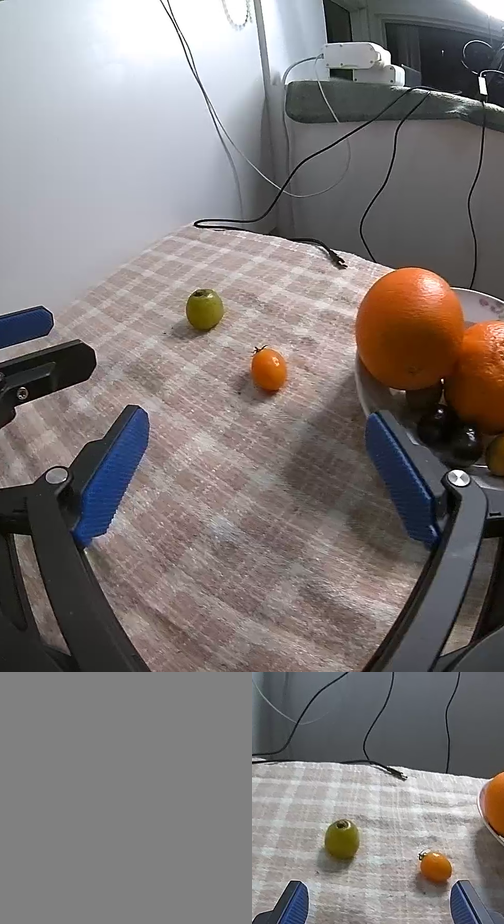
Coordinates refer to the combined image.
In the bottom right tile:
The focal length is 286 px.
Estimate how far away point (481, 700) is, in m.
0.593
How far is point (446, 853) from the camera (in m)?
0.277
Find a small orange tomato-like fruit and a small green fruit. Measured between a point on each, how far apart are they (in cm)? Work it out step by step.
Small orange tomato-like fruit: pixel (436, 866), depth ≈ 24.0 cm
Small green fruit: pixel (342, 839), depth ≈ 24.5 cm
Gap across the image ≈ 8.4 cm
Depth gap = 24.5 - 24.0 = 0.5 cm
Total distance = sqrt(gap across the image^2 + depth gap^2) = sqrt(8.4^2 + 0.5^2) = 8.4 cm
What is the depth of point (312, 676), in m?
0.544
